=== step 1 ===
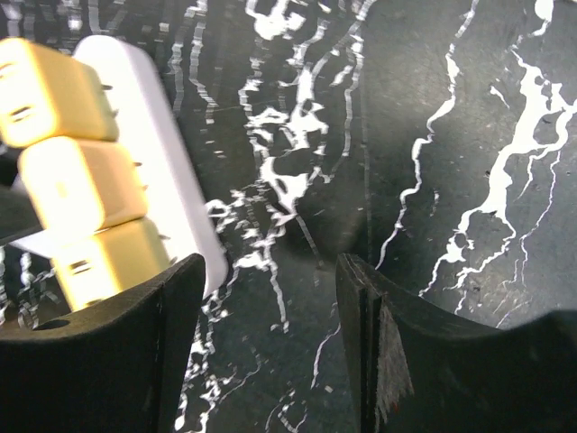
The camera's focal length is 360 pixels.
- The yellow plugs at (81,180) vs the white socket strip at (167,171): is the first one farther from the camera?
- No.
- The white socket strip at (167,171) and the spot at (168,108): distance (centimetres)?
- Around 4.4 cm.
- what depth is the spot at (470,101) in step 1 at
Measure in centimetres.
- Around 15.4 cm.
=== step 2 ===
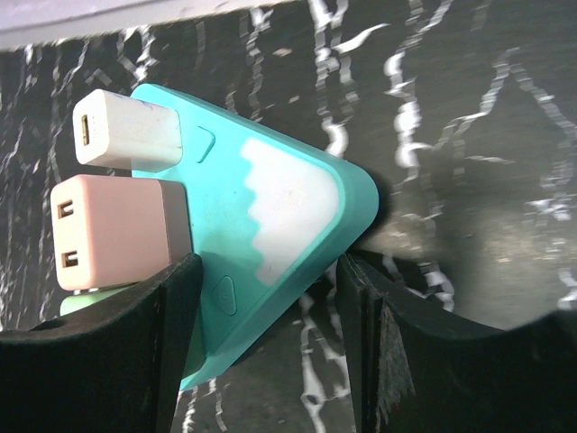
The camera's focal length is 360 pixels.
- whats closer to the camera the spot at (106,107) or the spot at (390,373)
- The spot at (390,373).
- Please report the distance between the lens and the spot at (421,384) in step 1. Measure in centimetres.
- Around 6.2 cm.
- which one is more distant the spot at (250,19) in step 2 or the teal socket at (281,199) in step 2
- The spot at (250,19) in step 2.
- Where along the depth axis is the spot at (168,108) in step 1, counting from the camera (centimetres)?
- Around 20.5 cm.
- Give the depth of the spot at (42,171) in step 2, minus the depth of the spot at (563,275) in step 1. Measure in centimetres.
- 9.7 cm.
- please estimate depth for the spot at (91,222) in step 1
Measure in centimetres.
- Around 15.0 cm.
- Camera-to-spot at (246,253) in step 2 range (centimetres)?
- Around 13.5 cm.
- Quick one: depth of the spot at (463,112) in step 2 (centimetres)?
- Around 14.8 cm.
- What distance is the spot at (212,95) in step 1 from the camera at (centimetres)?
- Around 19.8 cm.
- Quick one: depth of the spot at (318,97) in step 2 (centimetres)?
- Around 17.3 cm.
